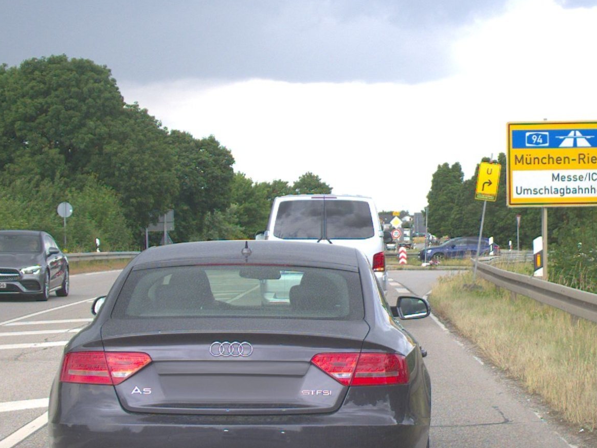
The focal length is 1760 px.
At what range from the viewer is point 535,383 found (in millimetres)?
16455

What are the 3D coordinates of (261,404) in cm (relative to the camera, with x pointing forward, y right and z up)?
(770, -16, -78)

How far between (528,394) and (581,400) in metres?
1.91

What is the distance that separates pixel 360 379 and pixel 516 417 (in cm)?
632

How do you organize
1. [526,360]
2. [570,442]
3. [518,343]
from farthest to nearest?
[518,343] → [526,360] → [570,442]

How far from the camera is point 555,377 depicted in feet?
50.5

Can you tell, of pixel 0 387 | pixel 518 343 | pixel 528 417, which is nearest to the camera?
pixel 528 417

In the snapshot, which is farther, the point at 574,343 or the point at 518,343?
the point at 518,343

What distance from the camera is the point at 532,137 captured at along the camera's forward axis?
102 ft

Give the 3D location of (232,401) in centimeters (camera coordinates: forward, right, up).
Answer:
(755, -29, -76)

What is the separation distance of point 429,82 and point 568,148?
2.70 m

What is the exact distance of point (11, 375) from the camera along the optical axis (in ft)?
57.0

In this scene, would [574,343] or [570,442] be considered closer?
[570,442]

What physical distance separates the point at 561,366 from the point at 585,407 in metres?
2.90

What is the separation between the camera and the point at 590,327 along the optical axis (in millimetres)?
19142

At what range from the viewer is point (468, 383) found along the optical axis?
16654mm

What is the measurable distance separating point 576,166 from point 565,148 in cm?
36

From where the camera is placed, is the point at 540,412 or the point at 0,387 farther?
the point at 0,387

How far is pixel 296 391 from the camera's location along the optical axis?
767cm

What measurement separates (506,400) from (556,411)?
1012 millimetres

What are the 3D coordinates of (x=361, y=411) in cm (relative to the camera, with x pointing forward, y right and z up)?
(759, 27, -80)

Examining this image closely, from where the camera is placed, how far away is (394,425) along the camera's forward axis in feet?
24.8

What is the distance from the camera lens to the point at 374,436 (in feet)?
24.9
